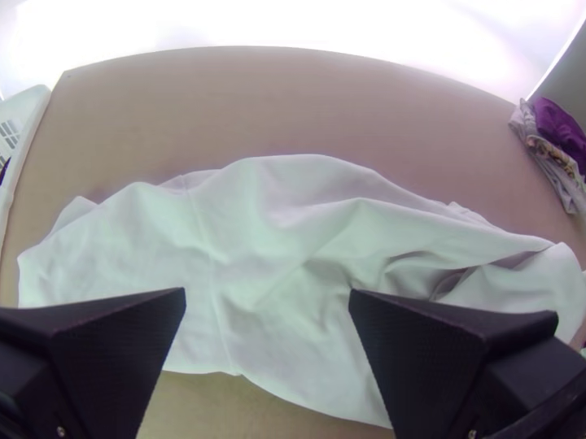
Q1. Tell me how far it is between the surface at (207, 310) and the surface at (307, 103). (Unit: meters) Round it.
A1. ~0.28 m

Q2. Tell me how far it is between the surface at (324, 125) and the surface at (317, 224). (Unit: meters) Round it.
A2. ~0.18 m

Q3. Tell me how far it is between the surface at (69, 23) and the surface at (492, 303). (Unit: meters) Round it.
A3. ~0.70 m

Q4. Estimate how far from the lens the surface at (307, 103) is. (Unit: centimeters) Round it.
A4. ~35 cm

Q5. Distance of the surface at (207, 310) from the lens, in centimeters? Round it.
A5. ~21 cm

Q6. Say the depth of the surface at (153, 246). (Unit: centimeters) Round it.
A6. ~21 cm

